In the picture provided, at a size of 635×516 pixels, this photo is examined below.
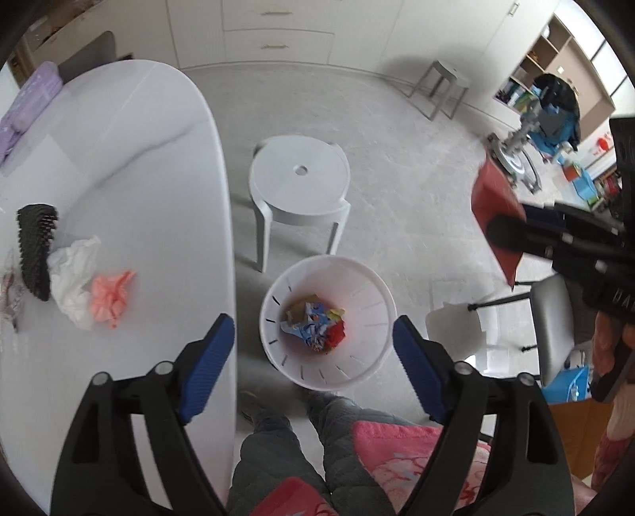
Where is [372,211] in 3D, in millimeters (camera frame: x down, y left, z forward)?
(-227, -281, 1135)

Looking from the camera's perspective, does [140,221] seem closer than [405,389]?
Yes

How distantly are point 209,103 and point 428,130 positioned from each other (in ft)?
4.948

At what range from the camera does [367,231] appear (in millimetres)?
1098

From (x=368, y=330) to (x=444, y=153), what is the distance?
4.750 ft

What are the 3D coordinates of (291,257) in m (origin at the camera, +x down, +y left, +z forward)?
(-0.006, 0.091, 1.011)

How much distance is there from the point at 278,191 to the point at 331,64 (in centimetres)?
163.0

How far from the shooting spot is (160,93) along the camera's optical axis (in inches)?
10.60

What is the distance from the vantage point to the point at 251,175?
60.5 centimetres

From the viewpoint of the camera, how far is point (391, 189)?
1196 mm

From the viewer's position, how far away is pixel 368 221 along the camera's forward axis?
3.652 ft

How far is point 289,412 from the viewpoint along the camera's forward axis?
2.681 ft

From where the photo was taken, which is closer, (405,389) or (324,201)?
(324,201)

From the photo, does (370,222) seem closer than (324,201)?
No

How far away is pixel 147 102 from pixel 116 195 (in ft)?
0.611

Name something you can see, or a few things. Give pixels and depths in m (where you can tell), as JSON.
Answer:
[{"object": "white trash bin", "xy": [373, 294], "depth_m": 0.494}, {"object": "pink wrapper", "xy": [111, 296], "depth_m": 0.163}, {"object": "crumpled white tissue", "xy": [74, 274]}, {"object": "white table", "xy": [159, 179], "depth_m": 0.223}, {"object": "white plastic stool", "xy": [300, 187], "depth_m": 0.616}, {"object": "grey chair", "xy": [552, 318]}]

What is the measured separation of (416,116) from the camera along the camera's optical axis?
1466mm

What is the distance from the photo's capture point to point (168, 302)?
0.189m
